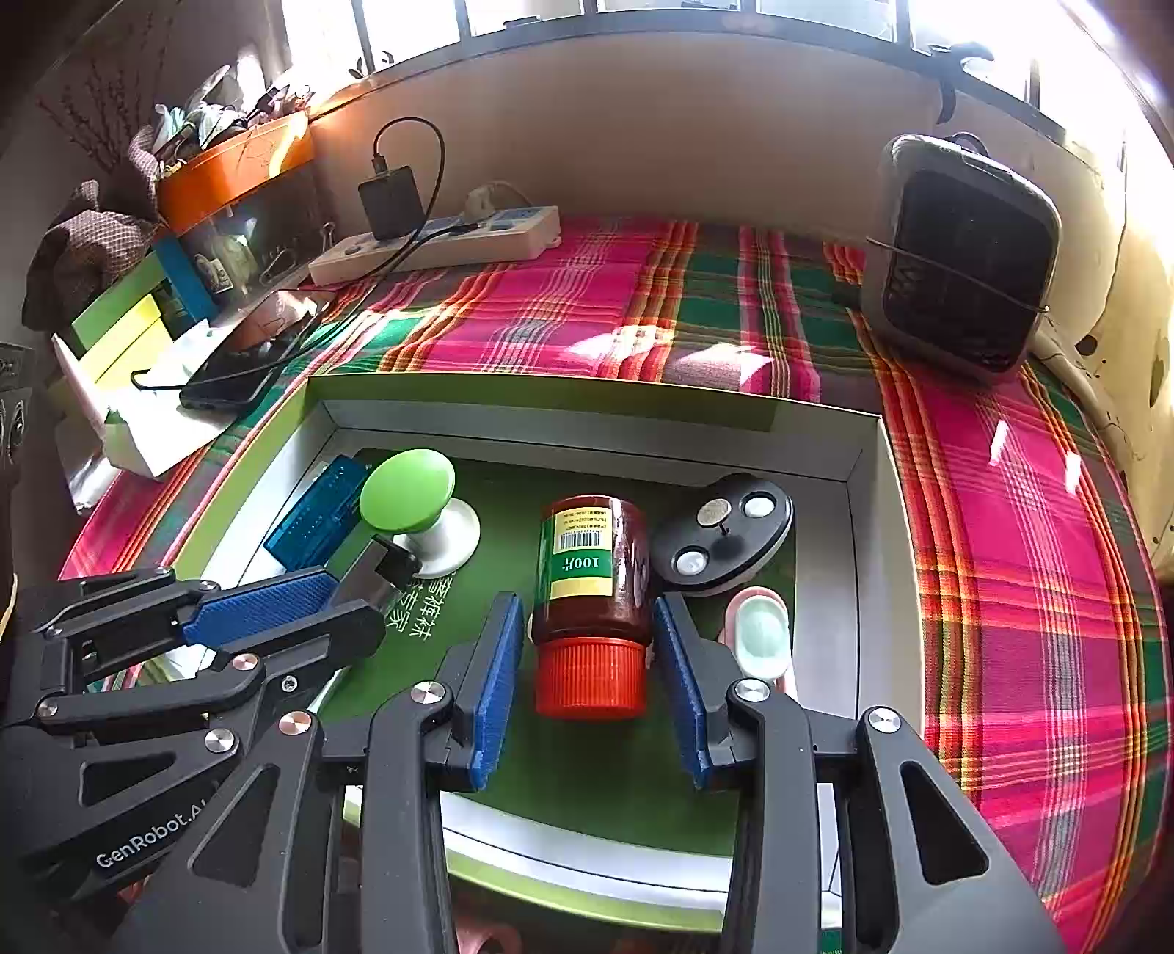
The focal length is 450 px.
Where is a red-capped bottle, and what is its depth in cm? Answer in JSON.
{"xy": [588, 627], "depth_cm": 10.1}
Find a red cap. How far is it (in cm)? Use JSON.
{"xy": [588, 677], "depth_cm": 9.6}
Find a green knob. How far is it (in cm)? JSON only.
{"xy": [405, 494], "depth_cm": 13.2}
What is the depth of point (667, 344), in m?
0.224
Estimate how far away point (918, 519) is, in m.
0.143
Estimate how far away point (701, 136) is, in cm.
29.8
